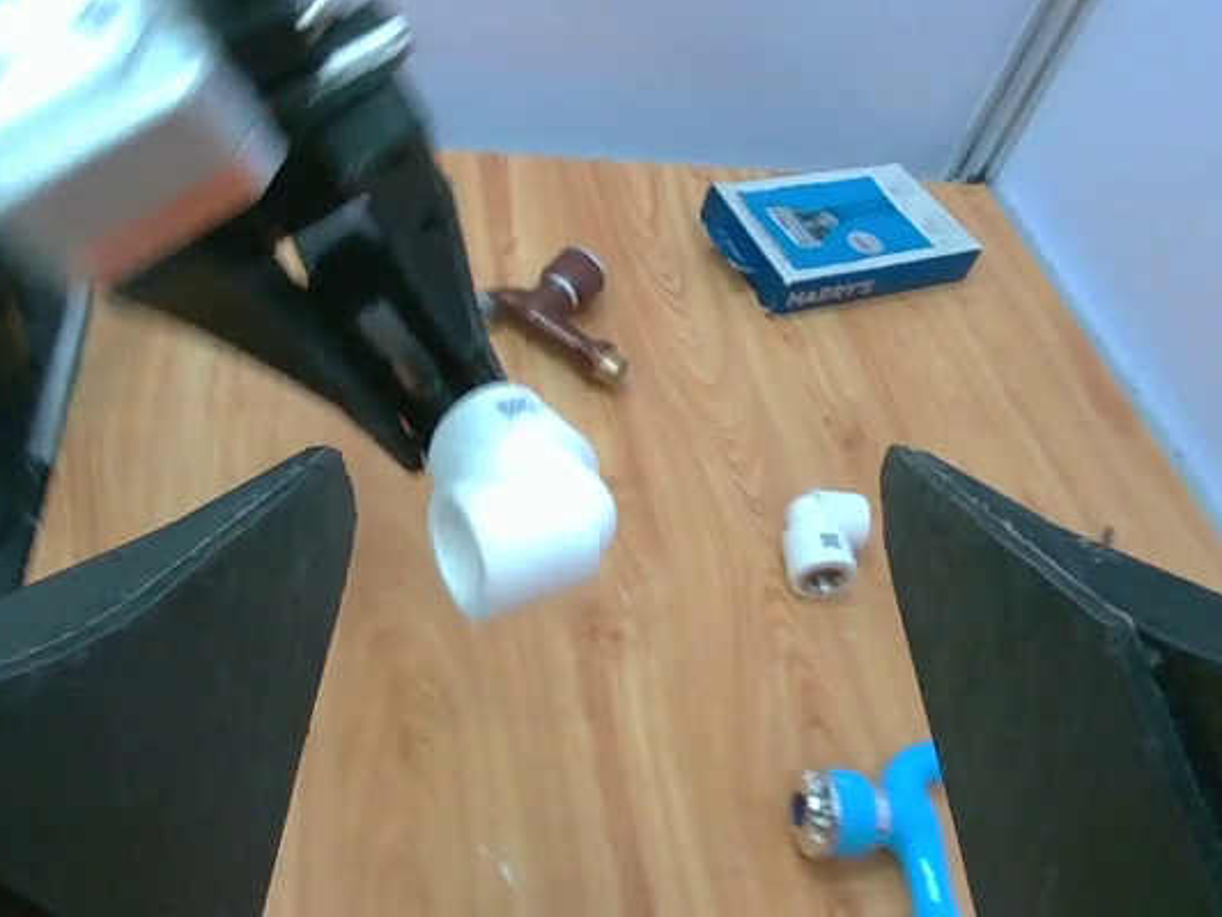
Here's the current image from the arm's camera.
Q1. Cutting the photo along a vertical line between the blue-handled faucet and the brown-handled tap, which half, right or left, would the blue-handled faucet end up in?
A1. right

Q2. Which would survive longer if the image were gradually cropped from the right: the brown-handled tap or the blue-handled faucet?
A2. the brown-handled tap

Q3. Suppose a half-photo thumbnail must include the blue box at <834, 237>. Which half, left or right, should it show?
A3. right

Q4. If you cut the picture in two and binned the half with the blue box at <834, 237>, which half, right or left, did you bin?
A4. right

Q5. In a depth map coloured red for near and blue for far, would the white elbow fitting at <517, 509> be bluer than the blue-handled faucet?
A5. no

